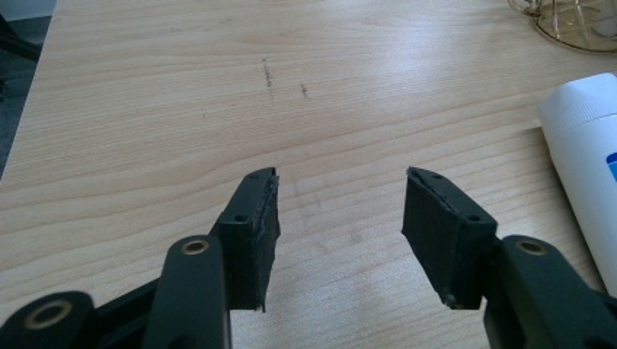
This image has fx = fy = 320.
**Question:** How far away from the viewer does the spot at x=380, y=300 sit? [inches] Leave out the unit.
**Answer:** 5.2

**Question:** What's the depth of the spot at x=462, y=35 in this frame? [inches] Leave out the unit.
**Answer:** 9.3

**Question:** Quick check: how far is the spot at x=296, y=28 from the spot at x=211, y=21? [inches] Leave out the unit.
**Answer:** 2.6

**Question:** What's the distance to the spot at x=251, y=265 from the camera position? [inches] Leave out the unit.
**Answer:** 2.9

